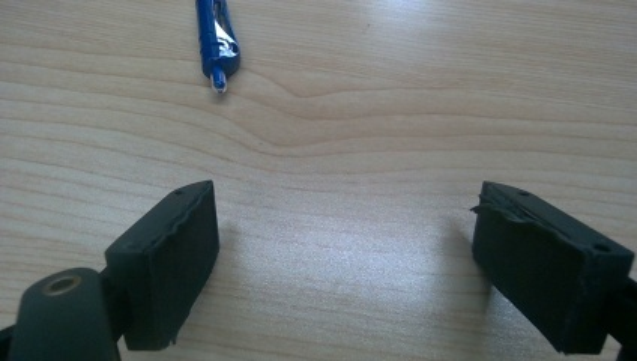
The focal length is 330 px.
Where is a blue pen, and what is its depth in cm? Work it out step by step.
Location: (218, 41)
Edges: (199, 47), (238, 43)
Size in the image = sqrt((238 - 199)^2 + (47 - 43)^2) = 39 px
Actual size: about 1.6 cm
Depth = focal length * actual size / size in the image = 330 * 1.6 / 39 = 13.5 cm
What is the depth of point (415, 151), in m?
0.121
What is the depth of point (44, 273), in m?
0.099
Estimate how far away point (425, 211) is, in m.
0.110
